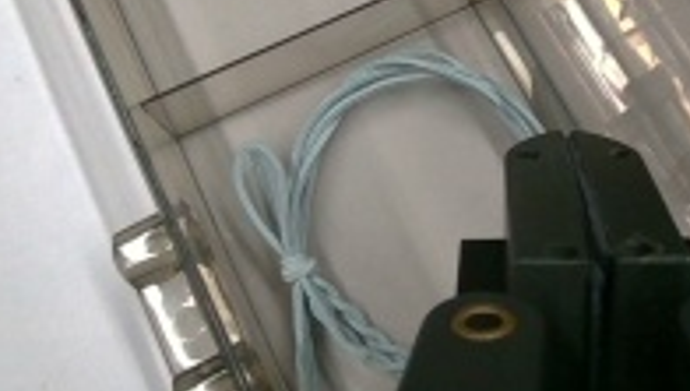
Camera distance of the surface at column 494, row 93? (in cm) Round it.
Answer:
15cm.
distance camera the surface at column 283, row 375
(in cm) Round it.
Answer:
14cm.
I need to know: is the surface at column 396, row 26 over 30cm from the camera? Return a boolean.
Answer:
False
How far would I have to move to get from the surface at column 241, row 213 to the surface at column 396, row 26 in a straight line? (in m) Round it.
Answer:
0.05m.
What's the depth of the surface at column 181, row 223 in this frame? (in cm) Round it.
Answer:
13cm.
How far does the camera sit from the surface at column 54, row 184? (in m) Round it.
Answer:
0.15m.
